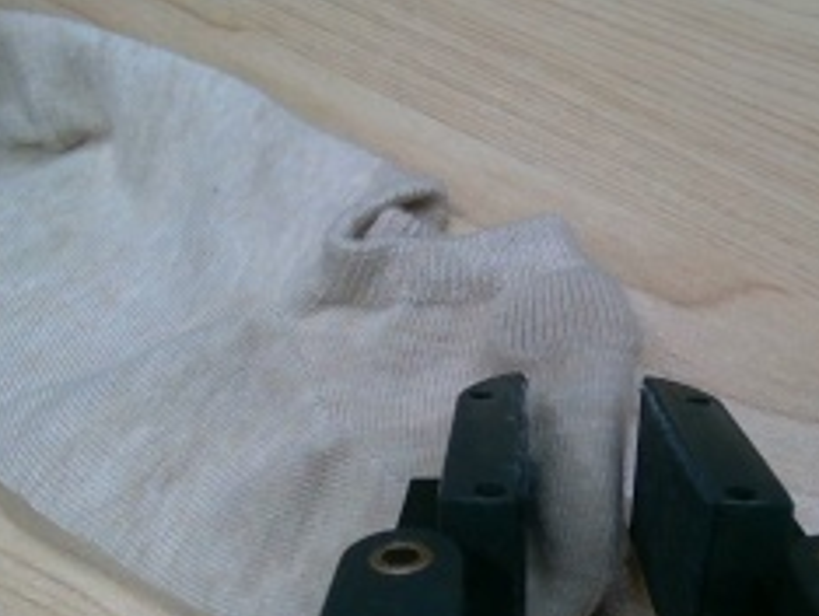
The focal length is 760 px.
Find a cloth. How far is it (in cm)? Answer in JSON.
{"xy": [169, 302], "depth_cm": 11.9}
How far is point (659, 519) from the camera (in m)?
0.084
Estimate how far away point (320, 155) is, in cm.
13.6
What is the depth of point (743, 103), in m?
0.157
